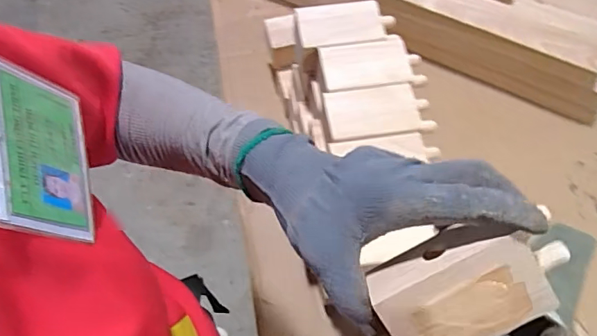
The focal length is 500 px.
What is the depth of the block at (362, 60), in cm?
48.3
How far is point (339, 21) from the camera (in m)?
0.489
